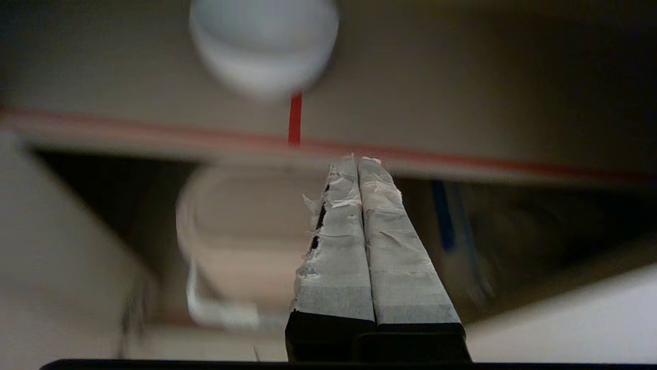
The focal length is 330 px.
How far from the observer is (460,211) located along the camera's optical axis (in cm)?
49.7

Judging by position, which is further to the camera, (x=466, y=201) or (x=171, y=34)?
(x=466, y=201)

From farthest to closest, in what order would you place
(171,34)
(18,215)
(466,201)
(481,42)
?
(466,201)
(481,42)
(171,34)
(18,215)

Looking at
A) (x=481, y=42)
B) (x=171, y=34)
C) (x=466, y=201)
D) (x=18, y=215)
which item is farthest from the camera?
(x=466, y=201)

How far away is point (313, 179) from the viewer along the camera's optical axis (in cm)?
37.8

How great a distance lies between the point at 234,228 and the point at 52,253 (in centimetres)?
16.7

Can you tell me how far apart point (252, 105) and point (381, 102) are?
0.120 m

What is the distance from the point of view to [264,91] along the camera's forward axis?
0.282 metres

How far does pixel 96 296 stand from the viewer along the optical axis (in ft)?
1.274

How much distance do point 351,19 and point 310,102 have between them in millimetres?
146

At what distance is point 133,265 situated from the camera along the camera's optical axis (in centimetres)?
47.0

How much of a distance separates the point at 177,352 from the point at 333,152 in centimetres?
46.2

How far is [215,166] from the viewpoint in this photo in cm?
38.7

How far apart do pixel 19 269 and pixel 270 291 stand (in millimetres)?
223

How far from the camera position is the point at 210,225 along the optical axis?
0.348 m

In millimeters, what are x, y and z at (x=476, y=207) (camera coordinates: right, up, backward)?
(217, -25, -486)

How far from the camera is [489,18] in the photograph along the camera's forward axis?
0.416 m

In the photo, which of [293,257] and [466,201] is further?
[466,201]

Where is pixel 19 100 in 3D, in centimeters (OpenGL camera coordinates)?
(-24.0, 7.0, -25.8)

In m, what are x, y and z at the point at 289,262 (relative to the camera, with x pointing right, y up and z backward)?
(-0.038, -0.072, -0.333)

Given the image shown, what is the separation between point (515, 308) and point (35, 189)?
40.9cm

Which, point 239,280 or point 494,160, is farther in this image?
point 239,280

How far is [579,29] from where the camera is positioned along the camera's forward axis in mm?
425
